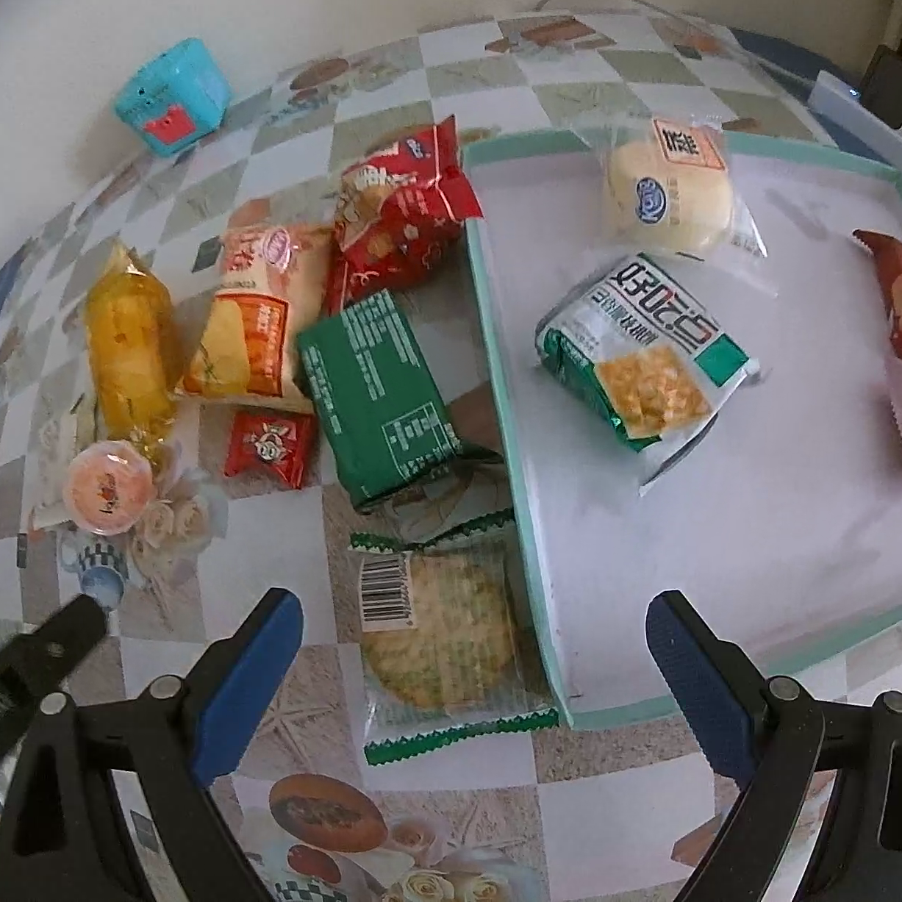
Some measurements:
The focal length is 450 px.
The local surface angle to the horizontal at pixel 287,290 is 62 deg.
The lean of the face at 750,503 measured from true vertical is 89 deg.
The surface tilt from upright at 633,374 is 80 deg.
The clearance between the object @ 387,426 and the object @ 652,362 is 1.3 inches.
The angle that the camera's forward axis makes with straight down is 18 deg.
